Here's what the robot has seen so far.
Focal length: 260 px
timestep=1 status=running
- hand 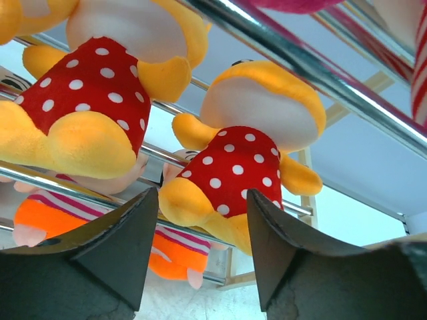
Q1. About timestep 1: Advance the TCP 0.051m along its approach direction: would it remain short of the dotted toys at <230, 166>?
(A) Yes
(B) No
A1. (B) No

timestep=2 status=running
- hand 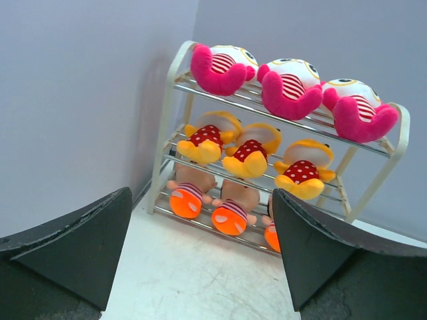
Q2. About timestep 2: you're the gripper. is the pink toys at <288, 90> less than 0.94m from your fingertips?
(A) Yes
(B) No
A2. (A) Yes

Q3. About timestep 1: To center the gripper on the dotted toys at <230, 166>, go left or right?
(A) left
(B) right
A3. (B) right

